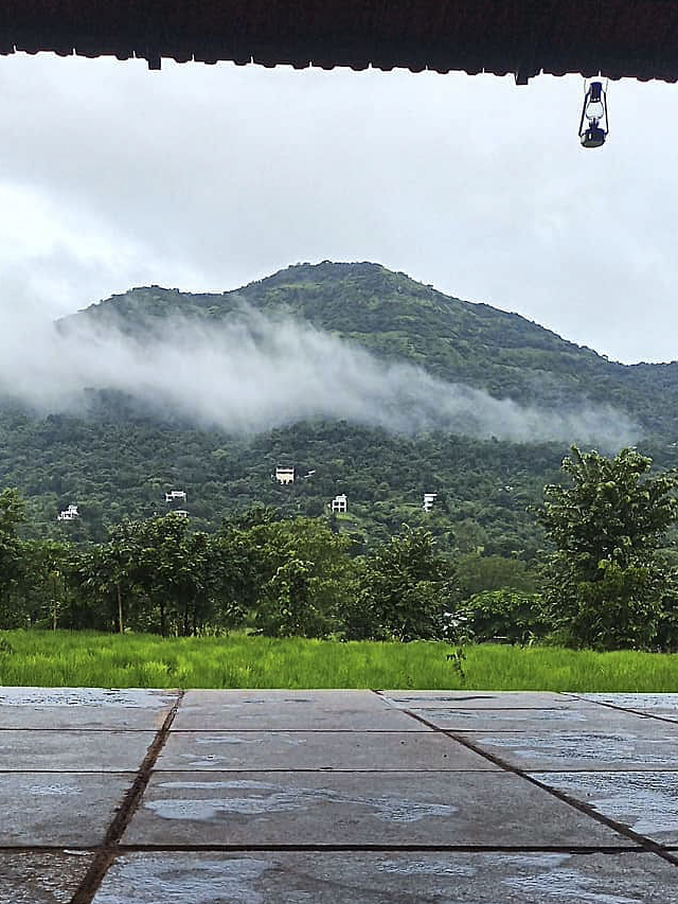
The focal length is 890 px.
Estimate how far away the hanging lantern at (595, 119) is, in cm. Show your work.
Edge pixels: (593, 79), (593, 149)
Real size ≈ 32.0 cm
Apparent size = 149 - 79 = 70 px
Distance = focal length * real size / apparent size = 890 * 32.0 / 70 = 406.9 cm
